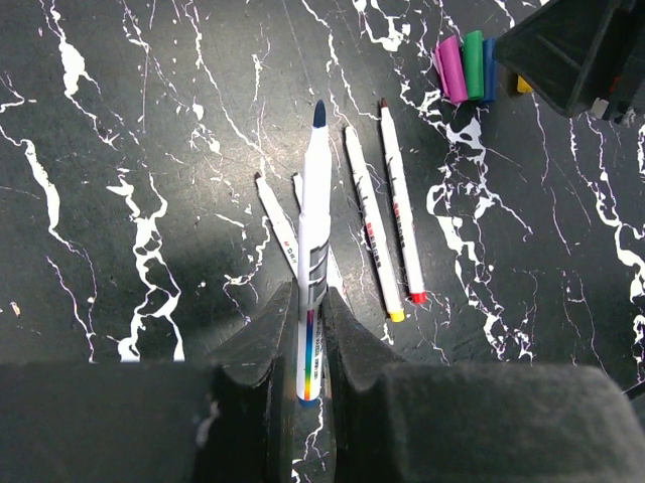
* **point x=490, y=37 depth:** 263 millimeters
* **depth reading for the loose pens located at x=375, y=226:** 249 millimeters
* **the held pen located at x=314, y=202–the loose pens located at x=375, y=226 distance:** 136 millimeters
